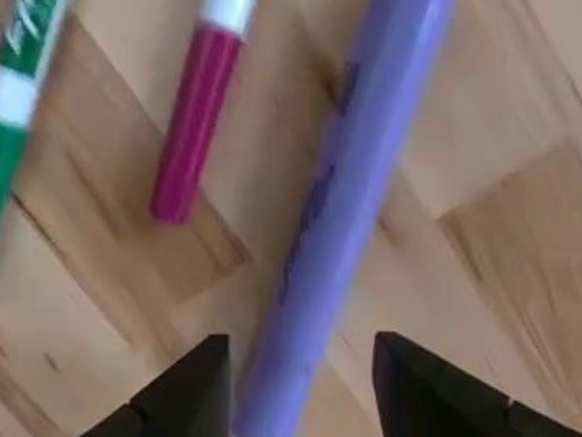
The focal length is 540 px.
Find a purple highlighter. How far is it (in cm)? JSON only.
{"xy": [406, 22], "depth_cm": 10.9}
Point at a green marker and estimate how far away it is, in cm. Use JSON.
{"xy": [28, 75], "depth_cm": 12.4}
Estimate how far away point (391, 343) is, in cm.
9.9
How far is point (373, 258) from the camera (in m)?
0.140
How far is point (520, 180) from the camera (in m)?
0.133
